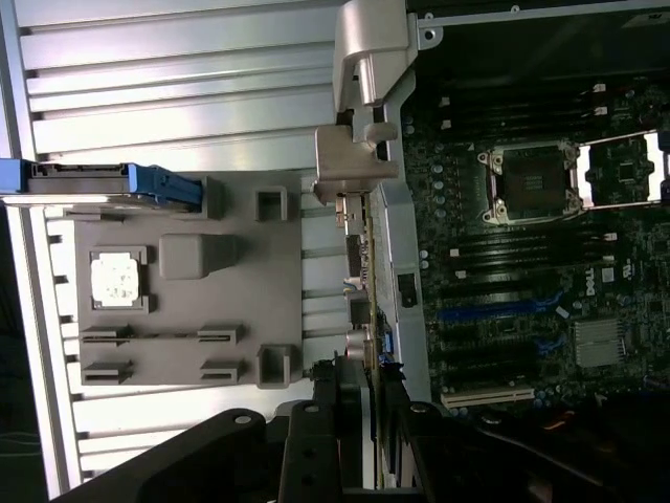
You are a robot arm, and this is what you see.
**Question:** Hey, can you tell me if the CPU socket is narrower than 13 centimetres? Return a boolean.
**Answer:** true

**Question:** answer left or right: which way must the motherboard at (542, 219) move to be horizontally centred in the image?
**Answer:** left

